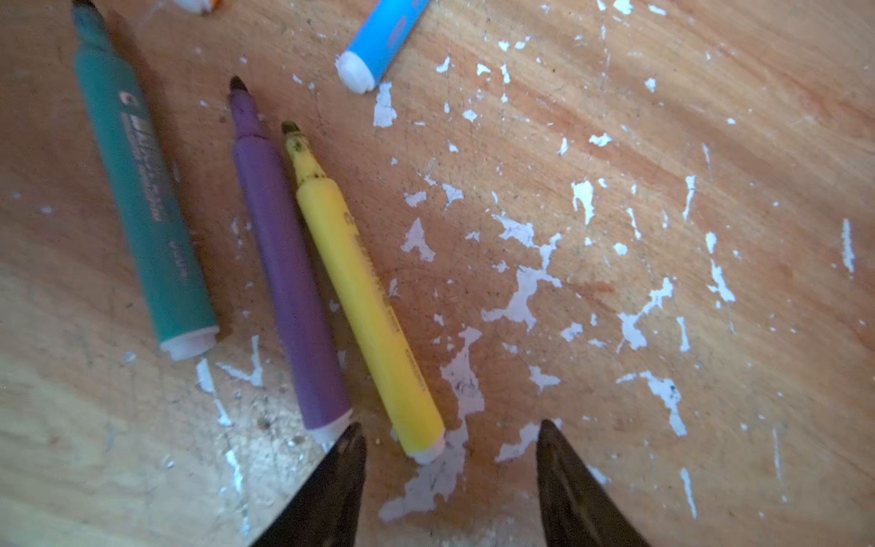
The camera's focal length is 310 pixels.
Left or right: which way does the purple pen @ (284, 265) travel to reach the green pen @ (141, 198) in this shot?
Options: left | right
left
Can you confirm whether the yellow pen @ (365, 303) is narrower than 0.03 m?
Options: Yes | No
Yes
Work out the camera-relative left/right, up/down and forward/back move that takes the purple pen @ (284, 265) to the spot where the yellow pen @ (365, 303) is.
Options: left by 0.027 m, down by 0.013 m and forward by 0.003 m | right by 0.027 m, down by 0.013 m and forward by 0.003 m
right by 0.027 m, down by 0.013 m and forward by 0.003 m
Ignoring left and right, is the green pen @ (141, 198) up or down from the yellow pen @ (365, 303) in the picture?
Options: up | down
up
